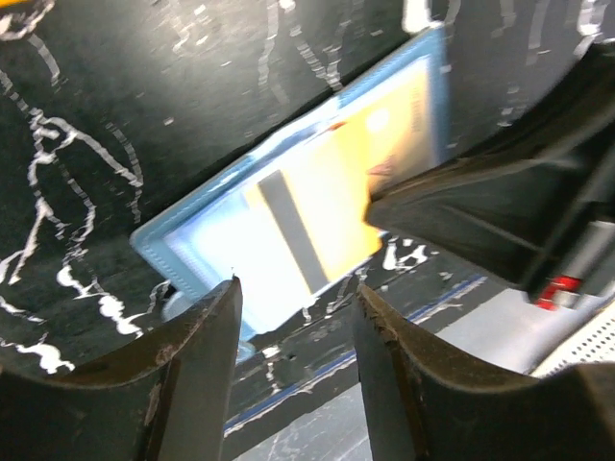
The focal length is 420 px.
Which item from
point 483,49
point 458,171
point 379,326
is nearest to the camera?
point 379,326

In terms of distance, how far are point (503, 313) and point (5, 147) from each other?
50.8cm

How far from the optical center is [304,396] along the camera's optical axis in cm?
33.0

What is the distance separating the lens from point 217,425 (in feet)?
0.358

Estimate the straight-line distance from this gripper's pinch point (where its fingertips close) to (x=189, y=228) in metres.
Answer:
0.051

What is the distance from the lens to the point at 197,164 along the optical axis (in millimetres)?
161

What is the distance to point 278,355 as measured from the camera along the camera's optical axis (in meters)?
0.280

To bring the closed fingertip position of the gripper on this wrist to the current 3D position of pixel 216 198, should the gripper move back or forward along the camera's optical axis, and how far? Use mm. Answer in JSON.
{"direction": "forward", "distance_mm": 21}

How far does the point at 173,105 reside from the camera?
14.3 centimetres

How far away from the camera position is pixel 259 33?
14.5cm

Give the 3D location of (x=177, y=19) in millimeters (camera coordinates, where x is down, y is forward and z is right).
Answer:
(-66, 128, -41)

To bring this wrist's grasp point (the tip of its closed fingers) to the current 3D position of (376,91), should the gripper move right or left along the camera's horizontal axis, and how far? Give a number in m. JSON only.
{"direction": "right", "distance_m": 0.034}

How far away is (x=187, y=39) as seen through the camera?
0.133 metres

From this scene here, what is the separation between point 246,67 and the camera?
5.89 inches

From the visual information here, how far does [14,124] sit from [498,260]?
201 mm

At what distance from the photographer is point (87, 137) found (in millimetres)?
134

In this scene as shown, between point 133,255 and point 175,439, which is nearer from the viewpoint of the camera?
point 175,439

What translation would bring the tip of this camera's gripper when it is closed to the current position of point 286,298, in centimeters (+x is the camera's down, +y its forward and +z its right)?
(1.7, 7.3, -0.6)

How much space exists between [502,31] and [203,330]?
0.683 ft

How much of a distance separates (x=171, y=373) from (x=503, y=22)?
0.221 metres

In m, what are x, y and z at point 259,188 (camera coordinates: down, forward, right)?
(-0.017, 0.171, -0.020)

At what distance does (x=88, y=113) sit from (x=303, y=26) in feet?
0.264

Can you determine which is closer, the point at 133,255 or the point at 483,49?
the point at 133,255

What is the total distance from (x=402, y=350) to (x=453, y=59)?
0.169 metres

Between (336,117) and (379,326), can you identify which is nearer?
(379,326)

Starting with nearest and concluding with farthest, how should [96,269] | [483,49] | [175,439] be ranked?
[175,439]
[96,269]
[483,49]

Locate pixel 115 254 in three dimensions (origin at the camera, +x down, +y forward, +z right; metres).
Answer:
(0.010, 0.165, -0.077)
